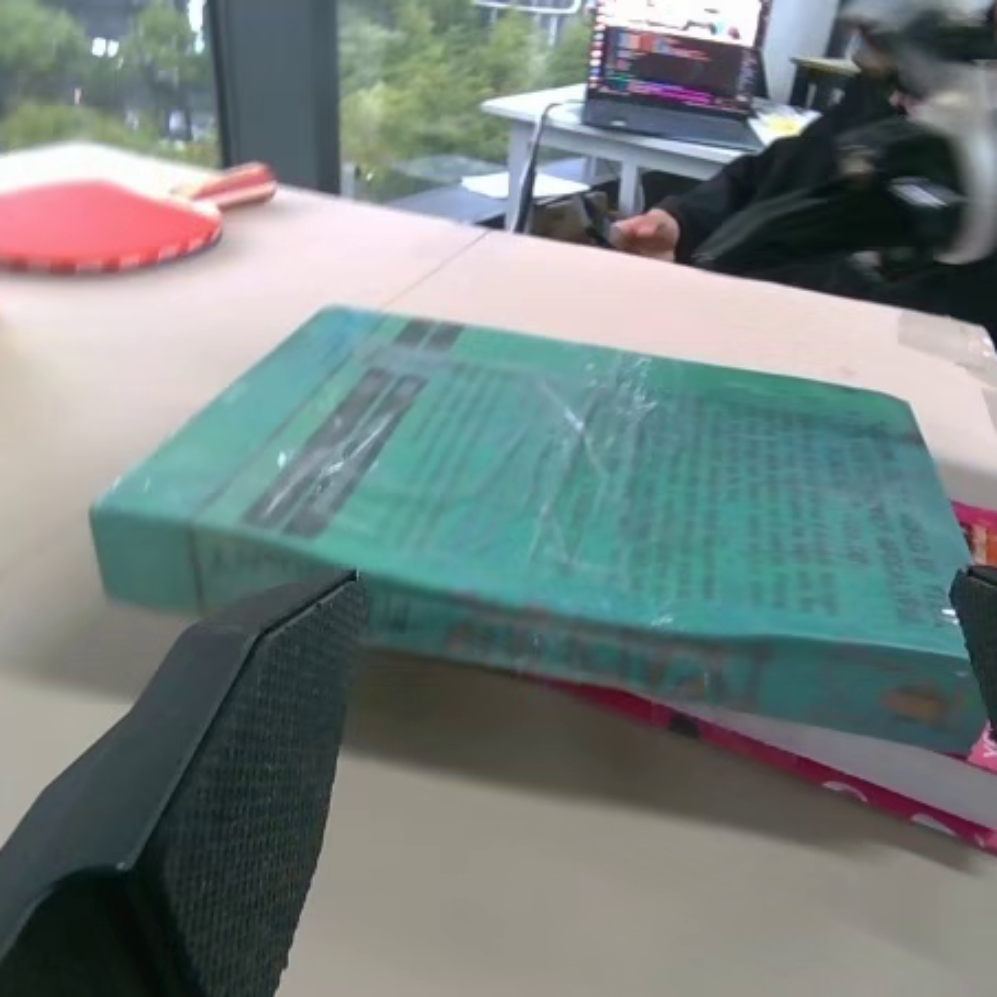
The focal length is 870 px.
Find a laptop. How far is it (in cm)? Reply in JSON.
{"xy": [661, 82], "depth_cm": 128.7}
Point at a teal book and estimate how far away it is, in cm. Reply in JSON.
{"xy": [665, 529], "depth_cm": 23.7}
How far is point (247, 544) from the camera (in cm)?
21.2
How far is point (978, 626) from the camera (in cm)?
9.9
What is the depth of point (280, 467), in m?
0.238
